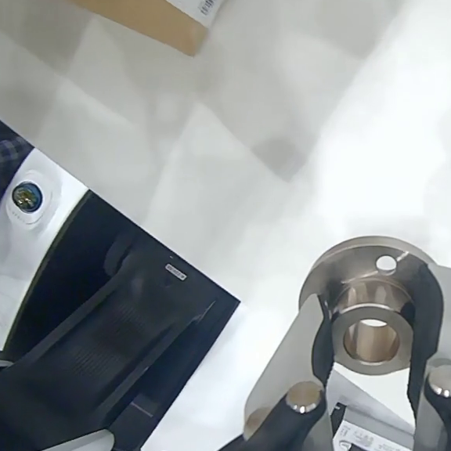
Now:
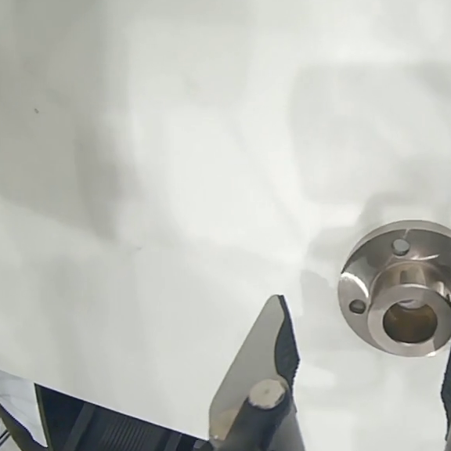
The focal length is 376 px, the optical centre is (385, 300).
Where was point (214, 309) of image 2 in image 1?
[318, 233]
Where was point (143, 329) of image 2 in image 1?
[270, 232]
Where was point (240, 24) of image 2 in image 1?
[395, 124]
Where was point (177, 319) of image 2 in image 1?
[294, 233]
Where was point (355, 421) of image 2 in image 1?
hidden
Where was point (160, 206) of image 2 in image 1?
[321, 176]
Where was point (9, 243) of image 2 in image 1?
[222, 163]
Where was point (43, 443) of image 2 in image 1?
out of view
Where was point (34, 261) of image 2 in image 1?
[231, 177]
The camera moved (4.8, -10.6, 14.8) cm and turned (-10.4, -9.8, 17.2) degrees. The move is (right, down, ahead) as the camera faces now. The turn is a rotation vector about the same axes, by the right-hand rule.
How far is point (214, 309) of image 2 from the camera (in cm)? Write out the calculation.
In image 1: (318, 233)
Lens distortion: small
With the camera's turn undone = (318, 233) rotated by (10.4, 9.8, -17.2) degrees = (353, 177)
Parallax in x = 353 - 214 = 139 px
Pixels from centre = 353 - 385 = -32 px
Depth = (focal length × move right - pixels from centre × move ahead) / parallax = (376 × 4.8 - (-32) × 14.8) / 139 = (1804.8 - (-473.6)) / 139 = 2278.4 / 139 = 16.4 cm
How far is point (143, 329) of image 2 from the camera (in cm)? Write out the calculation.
In image 1: (270, 232)
Lens distortion: small
With the camera's turn undone = (270, 232) rotated by (10.4, 9.8, -17.2) degrees = (308, 192)
Parallax in x = 308 - 143 = 165 px
Pixels from centre = 308 - 385 = -77 px
Depth = (focal length × move right - pixels from centre × move ahead) / parallax = (376 × 4.8 - (-77) × 14.8) / 165 = (1804.8 - (-1139.6)) / 165 = 2944.4 / 165 = 17.8 cm
